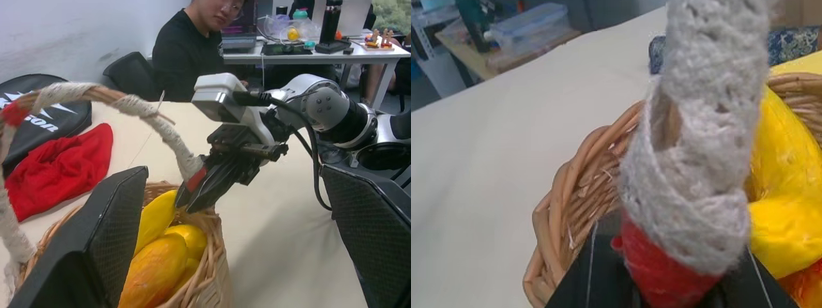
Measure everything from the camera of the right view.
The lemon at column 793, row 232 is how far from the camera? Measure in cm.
Around 13.4 centimeters.

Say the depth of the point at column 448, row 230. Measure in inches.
Around 15.4 inches.

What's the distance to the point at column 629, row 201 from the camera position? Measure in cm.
Around 6.0 centimeters.

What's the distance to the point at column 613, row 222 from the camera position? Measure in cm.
Around 7.5 centimeters.

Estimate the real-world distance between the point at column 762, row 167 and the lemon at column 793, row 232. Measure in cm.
Around 2.6 centimeters.

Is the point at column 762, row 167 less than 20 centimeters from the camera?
Yes.

